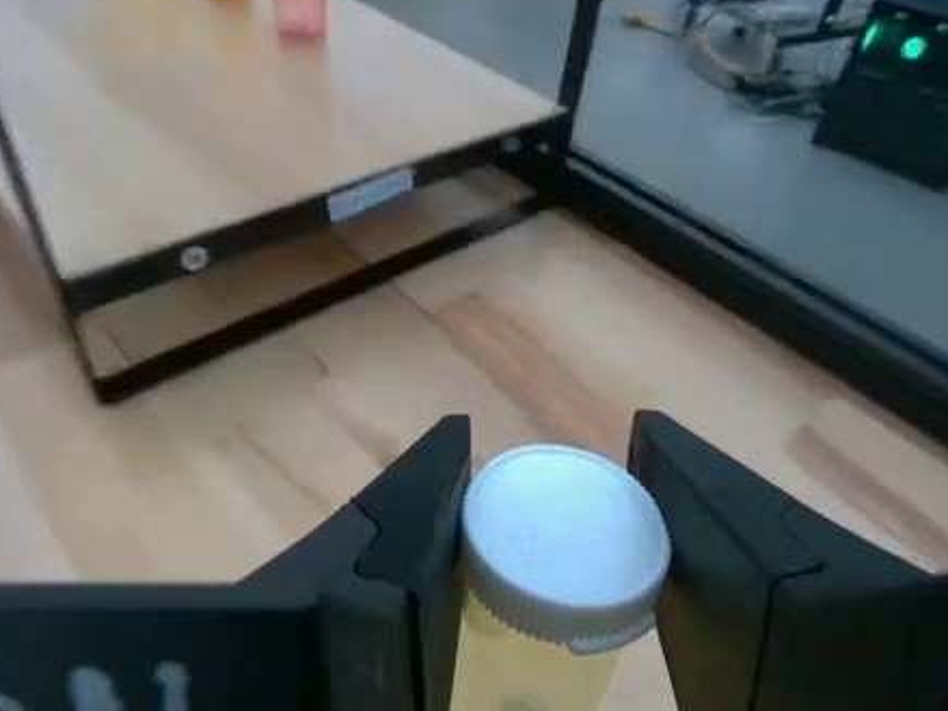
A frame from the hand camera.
**Question:** For a 1 cm opening, is the white cap near (566, 539) narrow enough?
**Answer:** No

